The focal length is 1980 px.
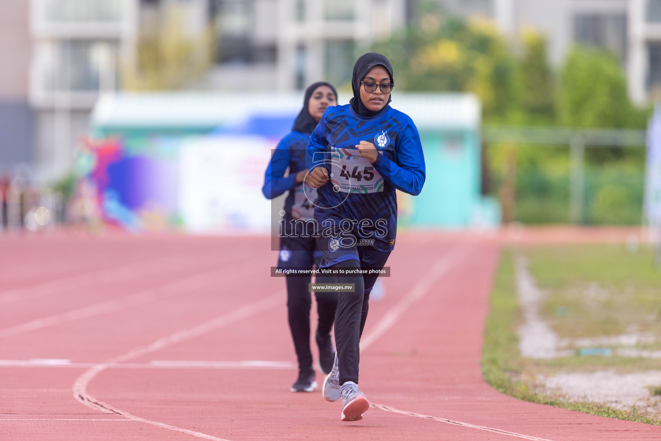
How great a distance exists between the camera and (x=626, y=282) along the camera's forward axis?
108ft

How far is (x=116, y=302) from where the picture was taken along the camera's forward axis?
28234 millimetres

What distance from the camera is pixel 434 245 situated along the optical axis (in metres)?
58.1

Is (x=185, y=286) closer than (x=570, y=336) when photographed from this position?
No

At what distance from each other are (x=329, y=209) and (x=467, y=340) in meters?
9.20

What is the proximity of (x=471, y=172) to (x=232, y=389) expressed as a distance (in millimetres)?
60549

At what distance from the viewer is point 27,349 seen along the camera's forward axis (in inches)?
729

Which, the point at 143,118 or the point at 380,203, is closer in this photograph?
the point at 380,203

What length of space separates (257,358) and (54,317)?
7415 mm

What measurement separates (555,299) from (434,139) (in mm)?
45357

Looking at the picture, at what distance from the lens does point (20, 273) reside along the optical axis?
1524 inches

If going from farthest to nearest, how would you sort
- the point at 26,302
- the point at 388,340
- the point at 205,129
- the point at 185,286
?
the point at 205,129 → the point at 185,286 → the point at 26,302 → the point at 388,340

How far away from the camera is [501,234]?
6944 cm

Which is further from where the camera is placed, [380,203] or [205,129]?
[205,129]

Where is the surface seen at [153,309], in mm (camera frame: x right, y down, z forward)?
(-2349, 1188, 26281)

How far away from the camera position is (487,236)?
220ft

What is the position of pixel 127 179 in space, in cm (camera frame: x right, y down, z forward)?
(-743, -149, 7225)

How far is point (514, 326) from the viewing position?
2298 cm

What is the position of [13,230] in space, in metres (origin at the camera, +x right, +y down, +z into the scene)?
(-11.16, 0.36, 69.56)

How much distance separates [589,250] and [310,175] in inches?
1653

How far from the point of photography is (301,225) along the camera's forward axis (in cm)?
1341

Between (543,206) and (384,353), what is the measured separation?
5794 centimetres

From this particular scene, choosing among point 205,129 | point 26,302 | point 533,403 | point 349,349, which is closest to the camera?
point 349,349
